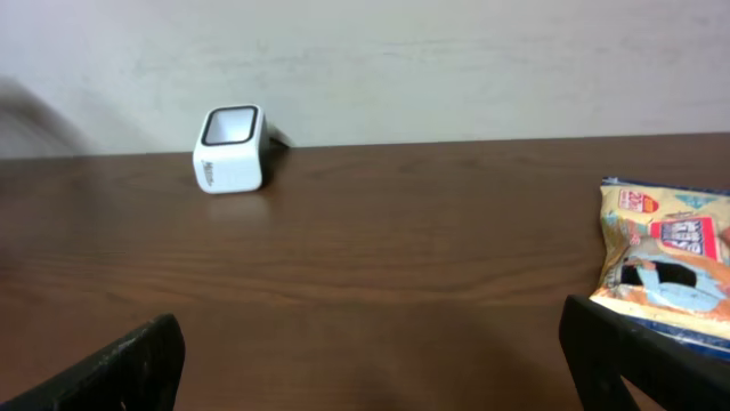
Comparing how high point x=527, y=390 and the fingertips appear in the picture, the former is lower.
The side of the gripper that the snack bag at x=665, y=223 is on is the right.
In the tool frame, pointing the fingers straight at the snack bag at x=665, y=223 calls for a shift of 28 cm to the right and 9 cm down.
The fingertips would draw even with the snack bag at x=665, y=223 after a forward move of 23 cm.
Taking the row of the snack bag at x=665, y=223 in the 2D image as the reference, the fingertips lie below it.
